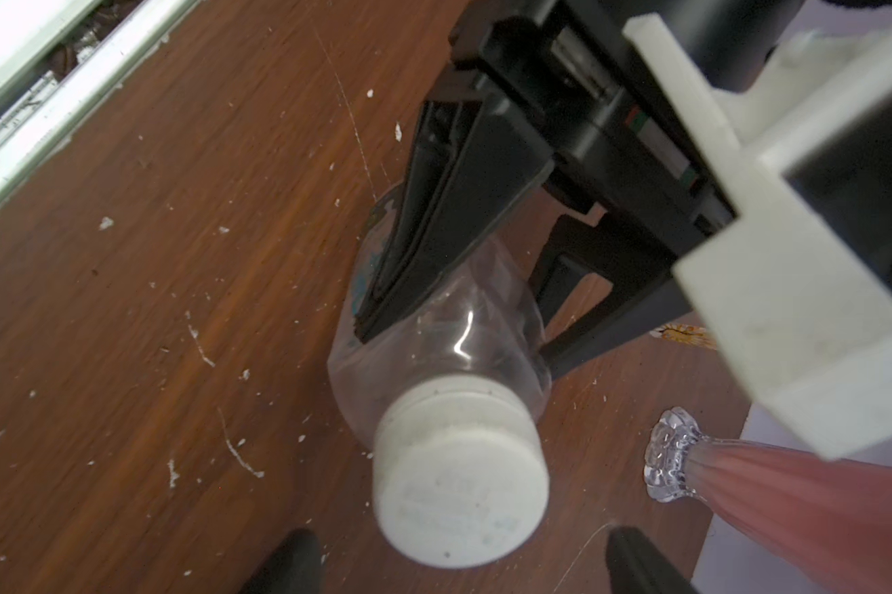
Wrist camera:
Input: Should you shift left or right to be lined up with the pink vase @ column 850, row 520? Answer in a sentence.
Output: Measured against the claw, the pink vase @ column 850, row 520 lies right.
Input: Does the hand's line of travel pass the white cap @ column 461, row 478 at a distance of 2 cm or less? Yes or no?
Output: Yes
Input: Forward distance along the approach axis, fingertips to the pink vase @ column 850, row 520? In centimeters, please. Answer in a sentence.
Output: The gripper's remaining advance to be level with the pink vase @ column 850, row 520 is 16.5 cm.
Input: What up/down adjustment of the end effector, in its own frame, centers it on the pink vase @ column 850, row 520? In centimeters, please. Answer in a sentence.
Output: The up/down move of the end effector in its own frame that lines it up with the pink vase @ column 850, row 520 is 19.5 cm down.
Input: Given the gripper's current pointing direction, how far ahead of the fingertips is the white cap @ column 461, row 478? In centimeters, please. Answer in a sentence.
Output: The fingertips would draw level with the white cap @ column 461, row 478 after a forward move of 1.0 cm.
